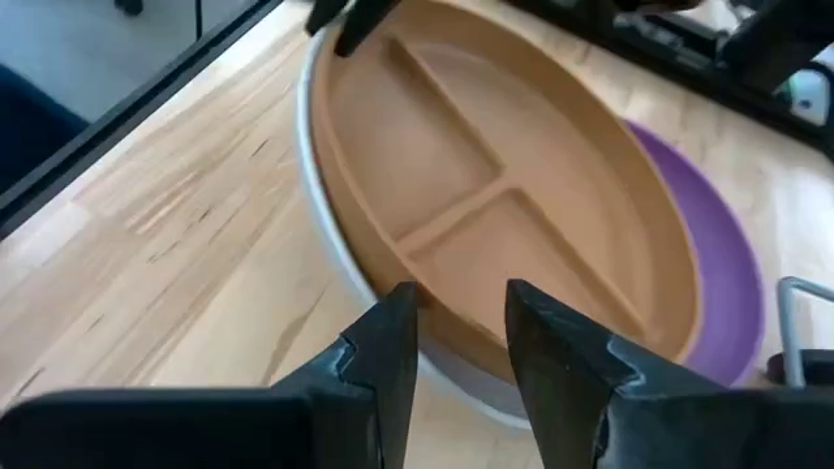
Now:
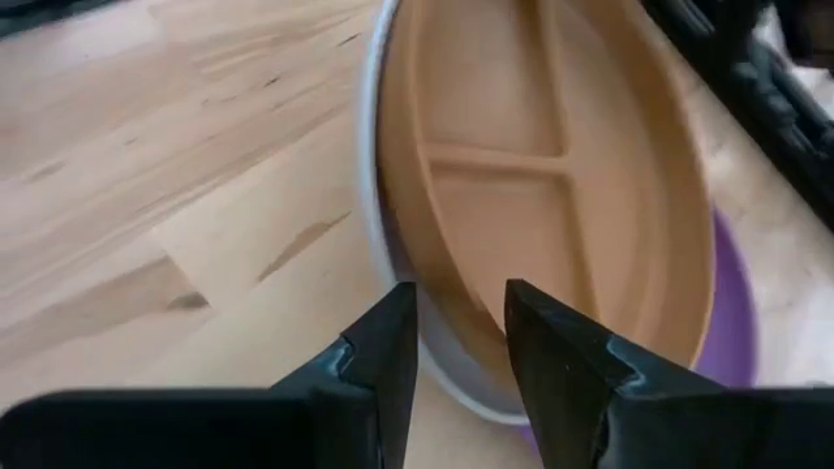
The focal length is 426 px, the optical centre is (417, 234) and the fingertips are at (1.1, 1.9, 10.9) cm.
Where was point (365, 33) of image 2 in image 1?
[274, 133]
